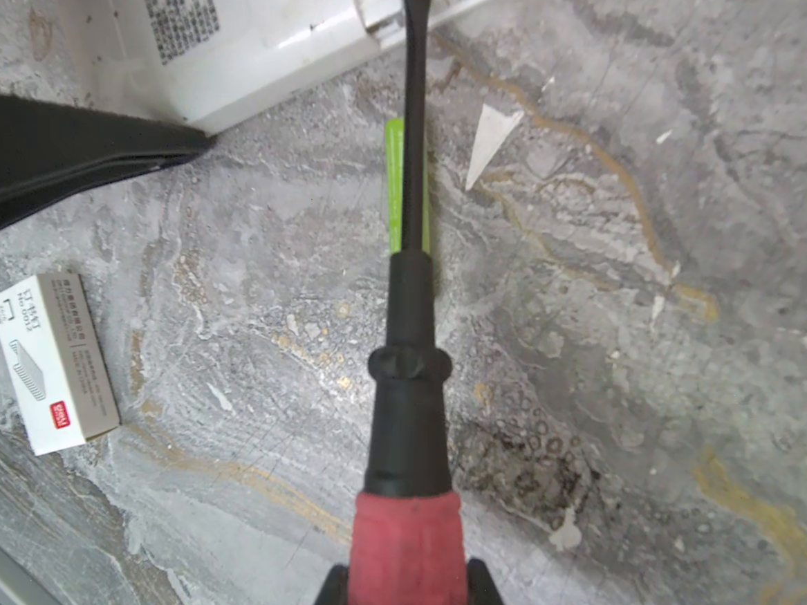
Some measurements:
- If the staple box at pixel (54, 361) were nudged away from the picture's centre line, which way would it travel, right or left?
(A) right (B) left
- B
- A crop window starts centred on the image; to move it farther from the staple box at pixel (54, 361), should it slide left or right?
(A) left (B) right
- B
